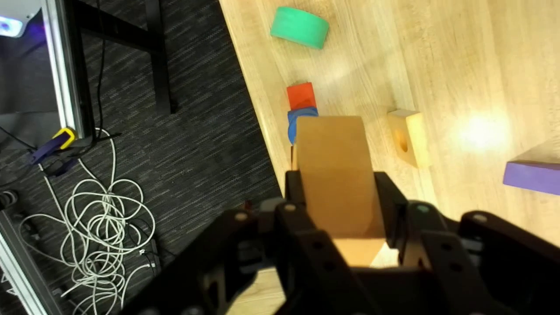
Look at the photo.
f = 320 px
viewer distance to the top block at (335,149) (centimetres): 16.8
depth at the spot at pixel (133,97) (centimetres): 143.5
depth to the spot at pixel (314,125) (centimetres): 17.8
range to the spot at pixel (127,190) (centimetres): 151.4
sensor-to-spot at pixel (167,93) distance (centimetres): 138.9
depth reading for the spot at pixel (37,138) (centimetres): 62.9
the spot at pixel (295,68) z distance from camera (centimetres): 48.7
Euclidean the top block at (335,149)–the spot at pixel (167,93) (centimetres): 135.4
